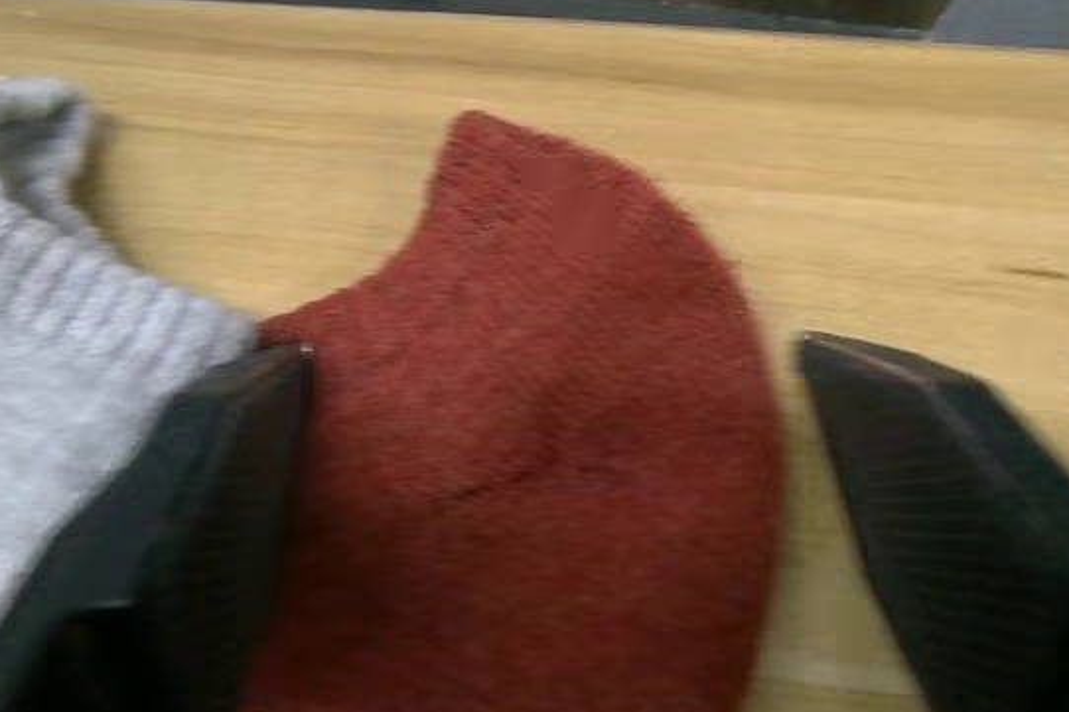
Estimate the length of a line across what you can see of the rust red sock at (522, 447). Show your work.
Actual size ≈ 6.3 cm
Opposite edges: (314, 431), (784, 468)
Apparent size = sqrt((784 - 314)^2 + (468 - 431)^2) = 471 px
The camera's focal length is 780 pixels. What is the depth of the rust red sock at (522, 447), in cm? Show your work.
Distance = focal length * actual size / apparent size = 780 * 6.3 / 471 = 10.4 cm
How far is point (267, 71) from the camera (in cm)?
16.2
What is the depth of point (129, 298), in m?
0.114
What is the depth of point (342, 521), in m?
0.098
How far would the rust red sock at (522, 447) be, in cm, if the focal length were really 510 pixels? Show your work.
Distance = focal length * actual size / apparent size = 510 * 6.3 / 471 = 6.8 cm
